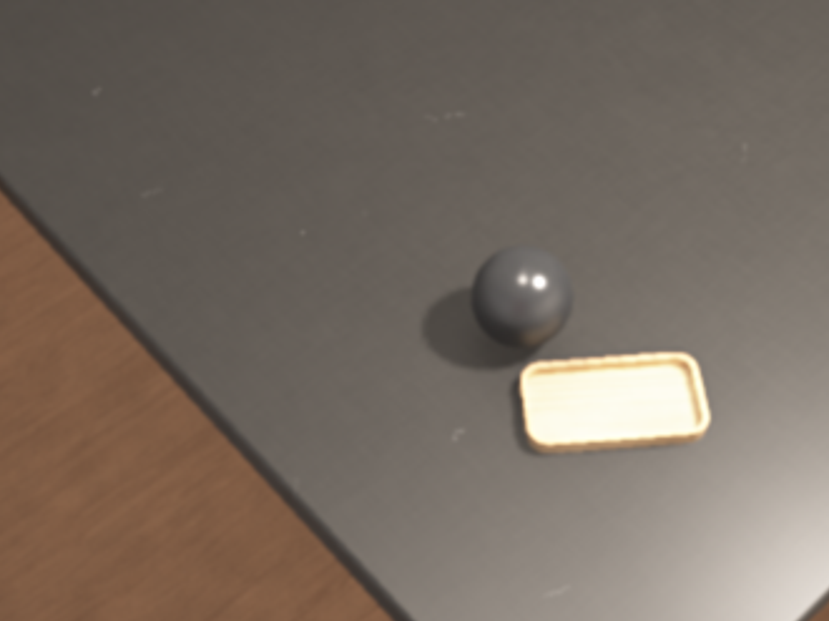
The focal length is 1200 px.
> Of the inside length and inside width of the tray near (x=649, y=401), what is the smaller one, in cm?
4.6
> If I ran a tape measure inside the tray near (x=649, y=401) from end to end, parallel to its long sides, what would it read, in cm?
9.1
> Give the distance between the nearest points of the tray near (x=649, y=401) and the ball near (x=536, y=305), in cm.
1.0
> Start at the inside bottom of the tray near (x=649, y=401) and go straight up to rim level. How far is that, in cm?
0.8
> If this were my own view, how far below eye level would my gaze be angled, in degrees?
53
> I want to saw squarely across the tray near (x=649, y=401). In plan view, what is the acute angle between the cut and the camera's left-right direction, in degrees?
90
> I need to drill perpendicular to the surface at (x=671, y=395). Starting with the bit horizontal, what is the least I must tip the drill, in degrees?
90
